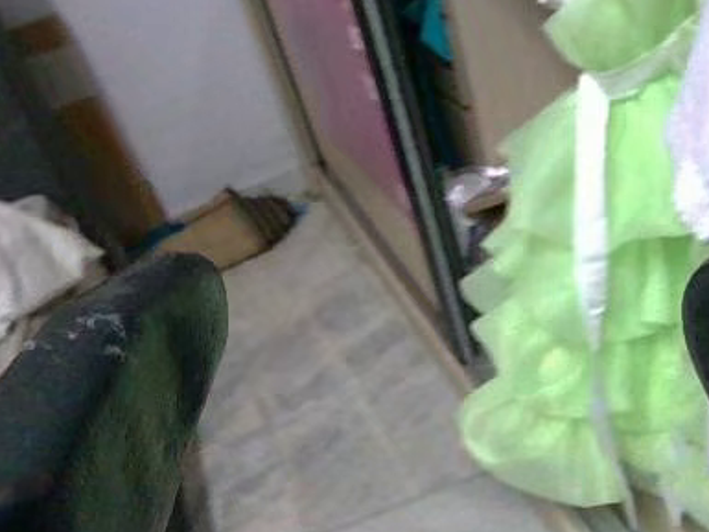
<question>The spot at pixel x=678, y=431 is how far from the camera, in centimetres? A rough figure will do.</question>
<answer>roughly 68 centimetres</answer>
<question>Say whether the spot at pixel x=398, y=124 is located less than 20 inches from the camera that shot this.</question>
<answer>no</answer>
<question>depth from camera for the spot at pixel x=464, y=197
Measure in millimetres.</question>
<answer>roughly 992 millimetres</answer>
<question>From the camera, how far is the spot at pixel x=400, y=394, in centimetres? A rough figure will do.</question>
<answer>roughly 120 centimetres</answer>
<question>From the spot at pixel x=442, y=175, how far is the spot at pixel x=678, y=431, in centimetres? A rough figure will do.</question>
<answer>roughly 46 centimetres</answer>
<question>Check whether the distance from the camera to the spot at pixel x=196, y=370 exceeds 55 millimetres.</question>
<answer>yes</answer>
